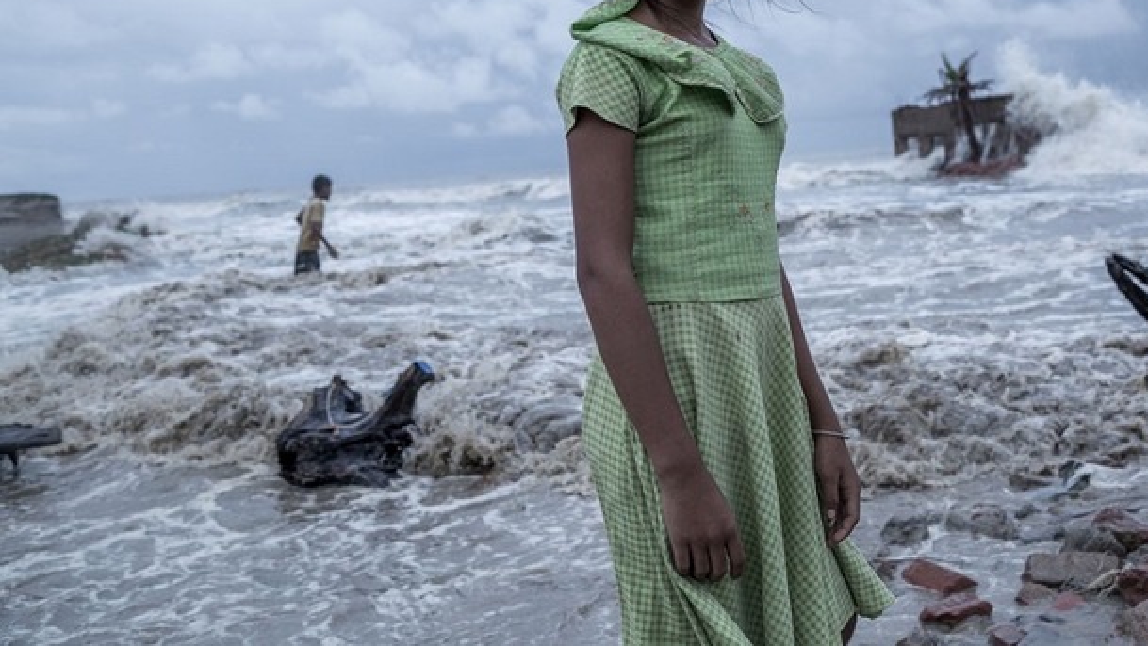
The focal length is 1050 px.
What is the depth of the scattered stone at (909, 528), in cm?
342.8
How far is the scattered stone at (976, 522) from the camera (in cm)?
338.1
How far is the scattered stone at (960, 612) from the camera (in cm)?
268.2
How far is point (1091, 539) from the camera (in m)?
2.969
